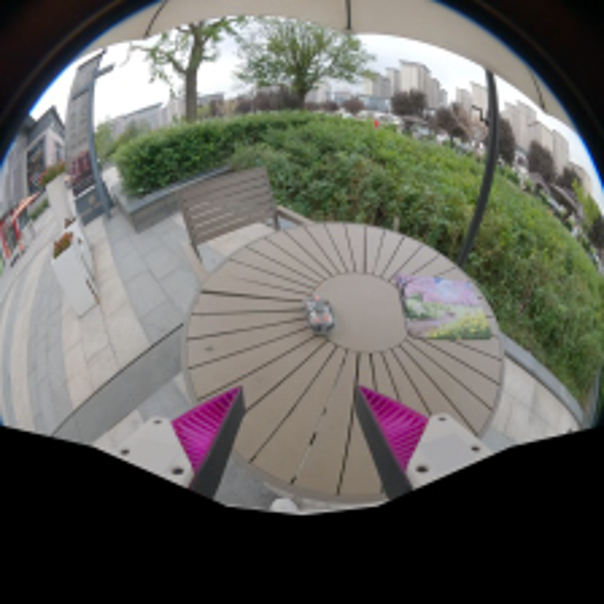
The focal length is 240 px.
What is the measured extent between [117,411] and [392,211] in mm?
2605

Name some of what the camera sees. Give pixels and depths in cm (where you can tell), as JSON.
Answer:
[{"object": "wooden bench", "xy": [222, 203], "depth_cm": 107.1}, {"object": "thin tree trunk", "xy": [489, 163]}, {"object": "hedge", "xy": [405, 176]}, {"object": "small grey mouse", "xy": [322, 316], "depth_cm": 49.8}, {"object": "round wooden-slat table", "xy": [257, 338], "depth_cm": 49.1}]

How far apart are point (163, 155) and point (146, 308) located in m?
2.266

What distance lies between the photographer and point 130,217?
2.247 metres

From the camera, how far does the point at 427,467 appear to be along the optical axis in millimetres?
61

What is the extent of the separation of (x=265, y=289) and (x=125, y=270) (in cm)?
221.4

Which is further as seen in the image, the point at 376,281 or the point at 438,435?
the point at 376,281

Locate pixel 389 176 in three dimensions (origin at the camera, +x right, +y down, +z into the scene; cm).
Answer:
(80.8, -115.4, 186.2)

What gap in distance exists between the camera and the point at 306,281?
0.617 meters

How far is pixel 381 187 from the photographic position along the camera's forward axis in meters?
1.894

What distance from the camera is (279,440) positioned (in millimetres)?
339

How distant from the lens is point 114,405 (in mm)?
1009

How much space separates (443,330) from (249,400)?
460mm

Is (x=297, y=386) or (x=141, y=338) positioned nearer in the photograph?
(x=297, y=386)

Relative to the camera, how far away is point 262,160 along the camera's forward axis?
2.398 m

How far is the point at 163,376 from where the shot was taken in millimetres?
1212

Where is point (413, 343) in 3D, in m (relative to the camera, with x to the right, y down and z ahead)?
(0.247, 0.094, 0.477)

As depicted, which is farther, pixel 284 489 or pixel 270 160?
pixel 270 160
